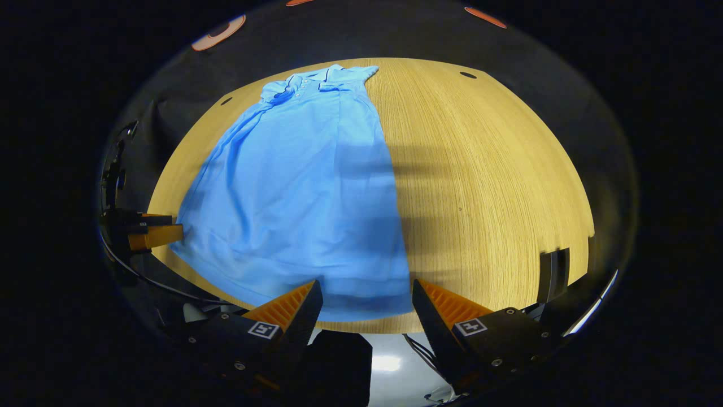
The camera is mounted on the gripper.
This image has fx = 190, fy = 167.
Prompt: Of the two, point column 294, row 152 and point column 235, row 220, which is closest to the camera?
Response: point column 235, row 220

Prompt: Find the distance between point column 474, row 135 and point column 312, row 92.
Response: 30.5 centimeters

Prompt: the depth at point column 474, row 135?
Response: 20.1 centimeters

